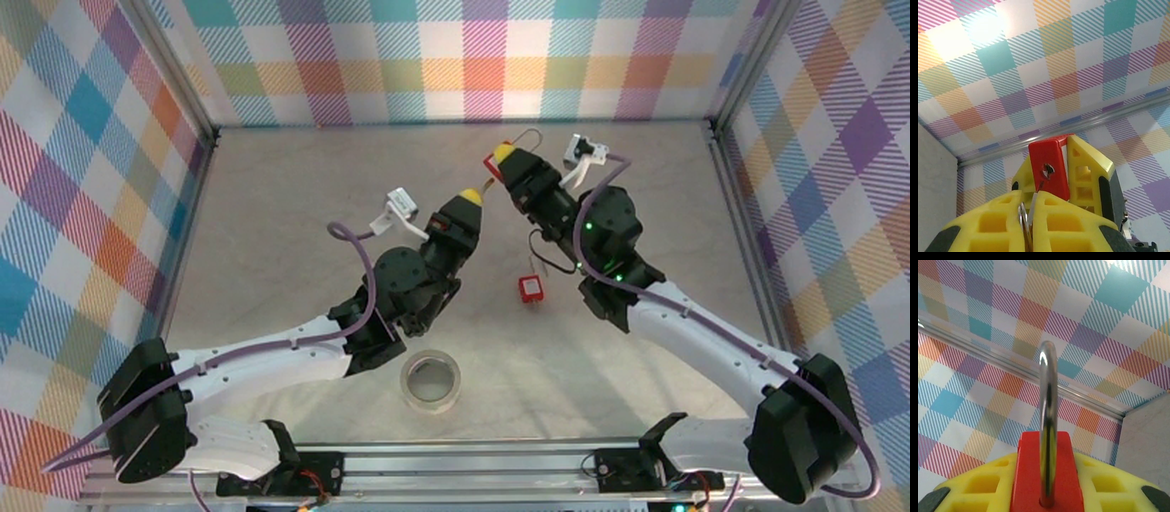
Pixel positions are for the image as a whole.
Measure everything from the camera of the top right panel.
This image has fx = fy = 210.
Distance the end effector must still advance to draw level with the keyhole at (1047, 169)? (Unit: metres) 0.037 metres
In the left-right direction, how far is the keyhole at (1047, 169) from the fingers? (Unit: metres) 0.012 metres right
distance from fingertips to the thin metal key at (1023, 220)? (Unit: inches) 1.0 inches
